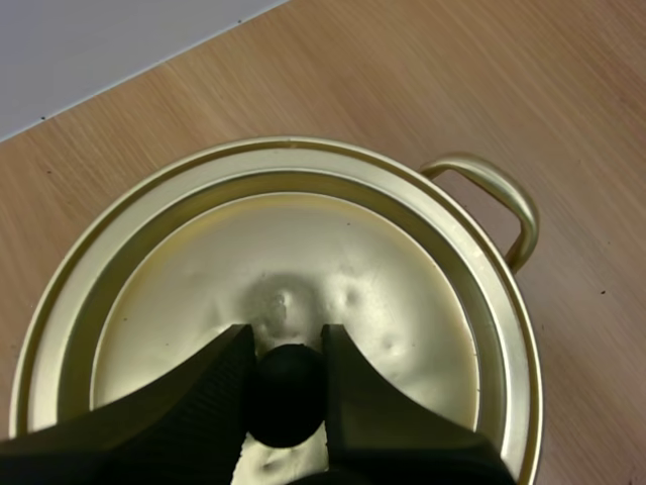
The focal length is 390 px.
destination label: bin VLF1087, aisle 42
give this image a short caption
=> a gripper reaching for the black knob on gold-coloured cookware.
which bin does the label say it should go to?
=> it should go to bin VLF1087.
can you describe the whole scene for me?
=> a round, gold-coloured metal vessel with a looped side handle sits on a light wood-grain surface, seen from above. dark gripper fingers reach in from the bottom edge around a round black knob near the middle. a plain grey area fills the top left corner.
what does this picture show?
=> it shows a dark gripper at a black knob over a shiny gold-coloured round piece of cookware on a wood-grain surface.
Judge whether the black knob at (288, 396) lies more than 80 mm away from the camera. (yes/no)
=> yes
